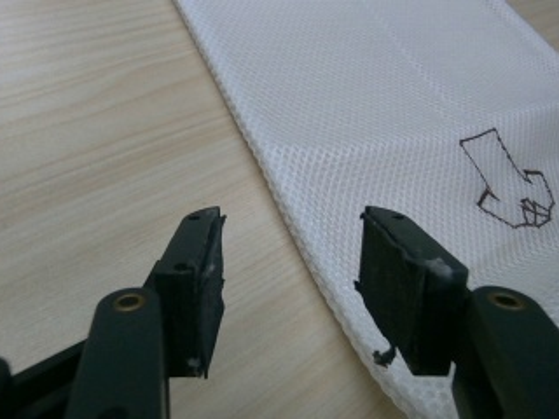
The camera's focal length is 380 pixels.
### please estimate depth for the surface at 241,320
5.7 inches.

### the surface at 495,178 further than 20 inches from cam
No.

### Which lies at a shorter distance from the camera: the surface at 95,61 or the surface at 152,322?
The surface at 152,322.

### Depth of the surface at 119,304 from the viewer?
2.6 inches.

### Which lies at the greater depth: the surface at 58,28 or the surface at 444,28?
The surface at 444,28.

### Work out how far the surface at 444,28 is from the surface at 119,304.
13.1 inches.

